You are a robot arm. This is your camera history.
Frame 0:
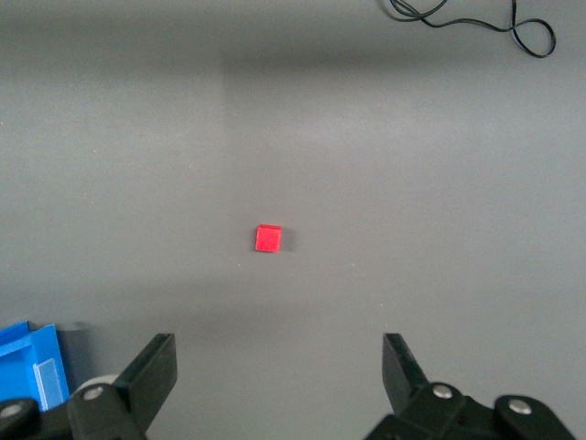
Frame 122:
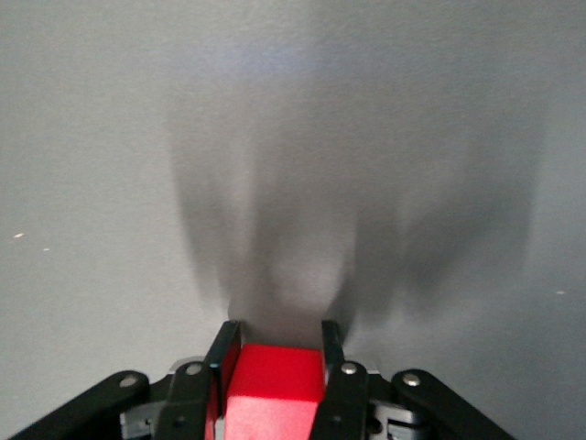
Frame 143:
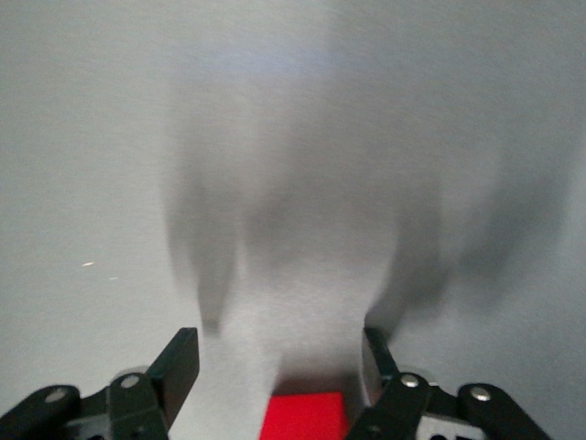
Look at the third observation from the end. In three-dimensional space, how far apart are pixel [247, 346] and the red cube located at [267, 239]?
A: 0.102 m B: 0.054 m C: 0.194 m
C: 0.194 m

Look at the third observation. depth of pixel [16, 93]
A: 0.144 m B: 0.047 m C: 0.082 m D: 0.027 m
A: 0.144 m

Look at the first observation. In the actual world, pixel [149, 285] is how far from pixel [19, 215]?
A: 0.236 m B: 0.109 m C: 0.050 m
A: 0.236 m

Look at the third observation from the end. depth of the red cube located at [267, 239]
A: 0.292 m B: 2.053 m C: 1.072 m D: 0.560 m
D: 0.560 m

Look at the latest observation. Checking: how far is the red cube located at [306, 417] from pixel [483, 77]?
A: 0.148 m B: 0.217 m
A: 0.148 m

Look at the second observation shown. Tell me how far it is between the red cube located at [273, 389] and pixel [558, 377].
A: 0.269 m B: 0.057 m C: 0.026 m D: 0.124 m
D: 0.124 m

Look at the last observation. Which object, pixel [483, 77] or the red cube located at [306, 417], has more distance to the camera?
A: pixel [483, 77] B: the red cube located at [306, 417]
B: the red cube located at [306, 417]

